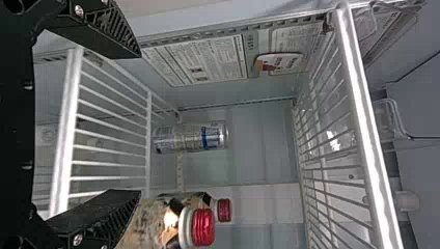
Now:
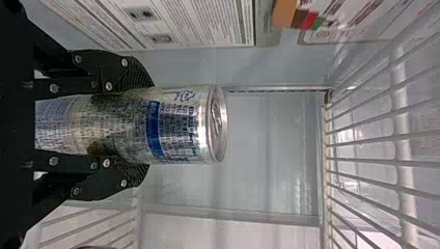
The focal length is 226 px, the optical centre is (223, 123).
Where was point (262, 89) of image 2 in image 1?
[254, 101]
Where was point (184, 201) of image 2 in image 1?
[210, 178]
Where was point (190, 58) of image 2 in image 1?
[214, 86]
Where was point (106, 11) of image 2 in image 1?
[181, 70]
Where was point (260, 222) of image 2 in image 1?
[262, 184]
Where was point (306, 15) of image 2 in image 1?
[267, 66]
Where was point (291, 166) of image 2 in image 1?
[277, 148]
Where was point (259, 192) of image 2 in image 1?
[259, 166]
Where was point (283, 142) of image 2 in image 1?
[271, 133]
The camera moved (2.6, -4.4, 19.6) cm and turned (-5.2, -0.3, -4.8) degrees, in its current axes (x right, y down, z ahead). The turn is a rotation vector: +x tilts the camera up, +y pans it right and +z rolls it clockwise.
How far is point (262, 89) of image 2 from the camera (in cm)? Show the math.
Match in image 1: (254, 101)
Lens distortion: small
Without the rotation = (254, 101) rotated by (5.2, 0.3, 4.8) degrees = (258, 83)
Disparity in y = 83 - 89 = -6 px, too small to triangulate
Depth by eye ~ 32.2 cm
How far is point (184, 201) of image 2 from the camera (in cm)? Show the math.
Match in image 1: (210, 178)
Lens distortion: small
Without the rotation = (210, 178) rotated by (5.2, 0.3, 4.8) degrees = (208, 155)
Disparity in y = 155 - 201 = -46 px
Pixels from centre = 155 - 123 = 32 px
Depth = (focal length * move down - pixels from centre * move ahead) / disparity = (226 * (-4.4) - 32 * 19.6) / (-46) = (-994.4 - 627.2) / (-46) = -1621.6 / (-46) = 35.3 cm
